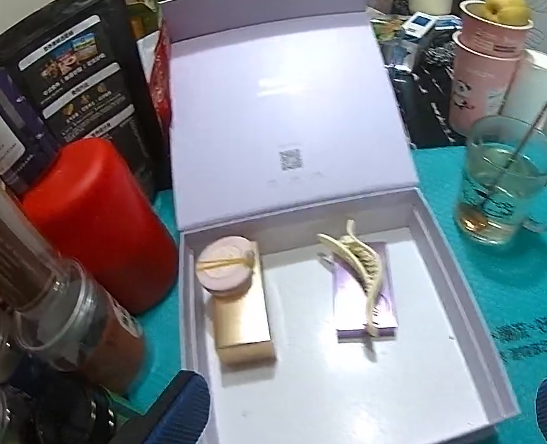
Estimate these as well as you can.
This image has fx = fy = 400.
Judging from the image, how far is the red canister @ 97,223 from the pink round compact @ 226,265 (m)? around 0.112 meters
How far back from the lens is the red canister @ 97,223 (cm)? around 29.5 centimeters
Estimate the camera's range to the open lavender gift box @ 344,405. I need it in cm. around 28.3 centimeters
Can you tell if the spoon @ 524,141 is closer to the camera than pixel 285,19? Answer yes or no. yes
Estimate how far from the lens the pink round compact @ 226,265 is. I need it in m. around 0.325 meters
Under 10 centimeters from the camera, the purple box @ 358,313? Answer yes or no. no
